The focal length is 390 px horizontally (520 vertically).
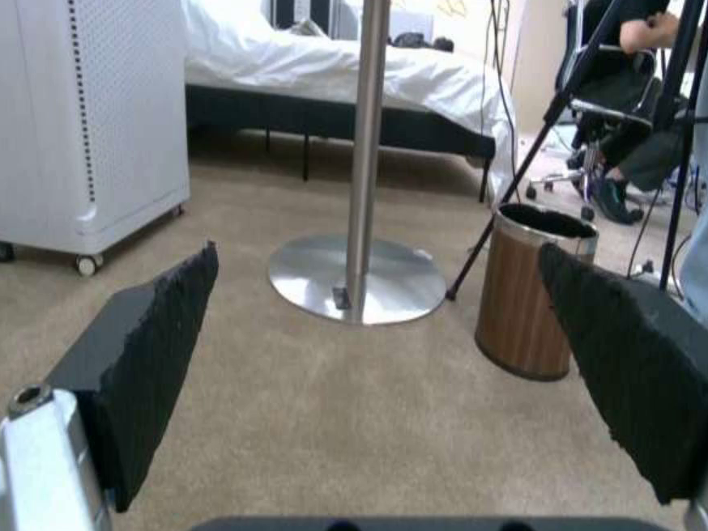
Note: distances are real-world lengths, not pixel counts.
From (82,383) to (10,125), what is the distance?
50.16 inches

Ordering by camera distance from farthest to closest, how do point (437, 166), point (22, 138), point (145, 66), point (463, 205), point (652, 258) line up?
point (437, 166)
point (463, 205)
point (652, 258)
point (145, 66)
point (22, 138)

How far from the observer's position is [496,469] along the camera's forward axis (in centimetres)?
70.4

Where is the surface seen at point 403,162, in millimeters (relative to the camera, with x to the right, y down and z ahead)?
(373, -588, 2953)

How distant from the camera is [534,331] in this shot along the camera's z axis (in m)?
0.893

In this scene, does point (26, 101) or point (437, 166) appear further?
point (437, 166)

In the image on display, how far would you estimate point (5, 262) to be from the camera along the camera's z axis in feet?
3.605

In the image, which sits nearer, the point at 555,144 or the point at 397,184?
the point at 397,184

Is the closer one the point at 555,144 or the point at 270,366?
the point at 270,366

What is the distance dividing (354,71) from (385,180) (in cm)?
53.7

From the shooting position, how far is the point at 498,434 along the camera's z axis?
772 mm

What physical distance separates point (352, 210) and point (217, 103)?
1.361 meters

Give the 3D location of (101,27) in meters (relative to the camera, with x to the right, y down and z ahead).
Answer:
(-0.670, -0.475, 1.016)

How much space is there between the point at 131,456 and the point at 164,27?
1.494m

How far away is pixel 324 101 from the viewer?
2186 mm

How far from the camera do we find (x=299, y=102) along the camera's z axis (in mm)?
2186

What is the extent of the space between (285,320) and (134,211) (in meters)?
0.611

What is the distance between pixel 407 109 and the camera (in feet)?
7.226

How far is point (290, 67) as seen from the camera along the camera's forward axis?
212.1cm

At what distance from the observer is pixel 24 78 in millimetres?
952

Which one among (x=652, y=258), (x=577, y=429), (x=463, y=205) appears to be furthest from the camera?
(x=463, y=205)

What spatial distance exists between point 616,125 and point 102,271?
8.679 ft

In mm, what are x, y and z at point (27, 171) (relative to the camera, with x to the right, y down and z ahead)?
(-866, -187, 1015)
